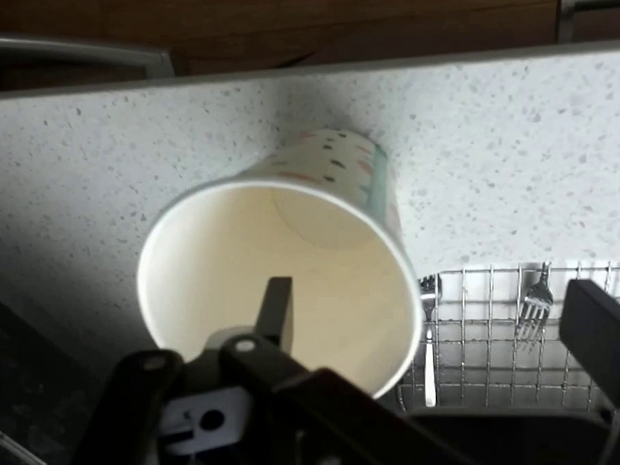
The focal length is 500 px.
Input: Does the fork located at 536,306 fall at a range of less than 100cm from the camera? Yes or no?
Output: yes
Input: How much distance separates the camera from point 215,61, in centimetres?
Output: 112.7cm
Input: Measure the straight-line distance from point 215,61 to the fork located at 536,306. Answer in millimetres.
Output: 894mm
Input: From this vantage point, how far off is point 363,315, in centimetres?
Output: 18.6cm
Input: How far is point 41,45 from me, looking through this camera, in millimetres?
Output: 330mm
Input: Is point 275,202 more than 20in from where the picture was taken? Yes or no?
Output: no
